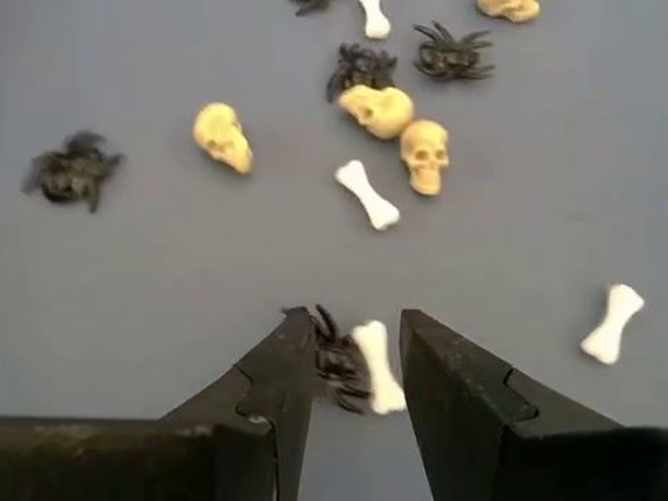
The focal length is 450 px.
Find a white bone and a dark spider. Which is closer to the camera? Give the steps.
White bone: at (383, 213), depth ≈ 14.4 cm
Dark spider: at (368, 67), depth ≈ 16.7 cm
Depths: 14.4 < 16.7
Closer to the camera: white bone
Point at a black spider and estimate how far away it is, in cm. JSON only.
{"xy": [70, 171], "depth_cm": 14.7}
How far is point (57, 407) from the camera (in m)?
0.12
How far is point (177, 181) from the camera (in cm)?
15.0
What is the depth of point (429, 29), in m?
0.18
